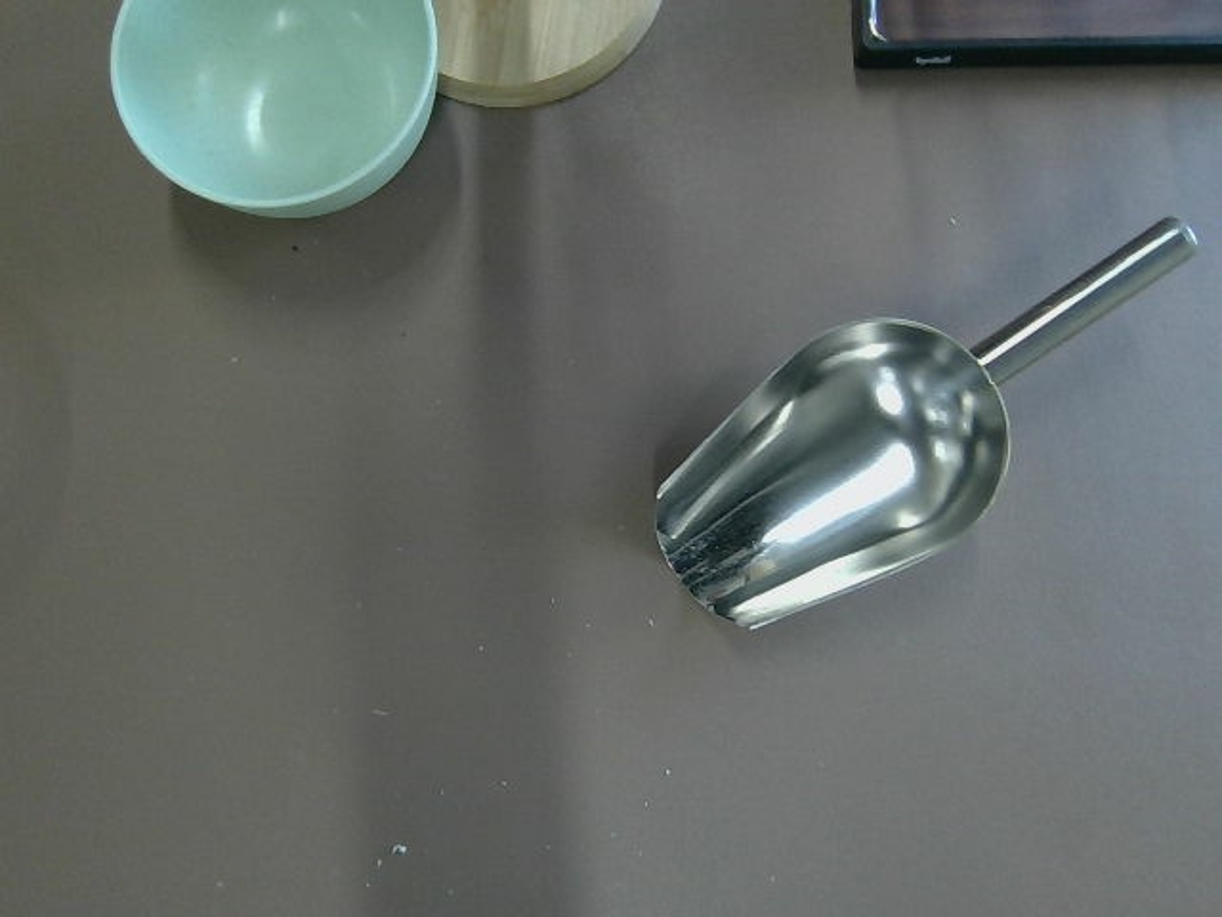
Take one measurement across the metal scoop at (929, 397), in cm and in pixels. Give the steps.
True size ≈ 8.3 cm
Edges: (867, 321), (1000, 484)
Size in the image = √((1000 − 867)² + (484 − 321)²) = 210 px
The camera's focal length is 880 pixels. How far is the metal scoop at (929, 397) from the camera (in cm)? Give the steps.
Distance from the camera = focal length × true size / size in the image = 880 × 8.3 / 210 = 34.8 cm
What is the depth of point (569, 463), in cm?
39.3
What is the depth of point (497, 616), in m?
0.387
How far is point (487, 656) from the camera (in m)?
0.385
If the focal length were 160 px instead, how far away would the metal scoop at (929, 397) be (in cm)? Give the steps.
Distance from the camera = focal length × true size / size in the image = 160 × 8.3 / 210 = 6.3 cm
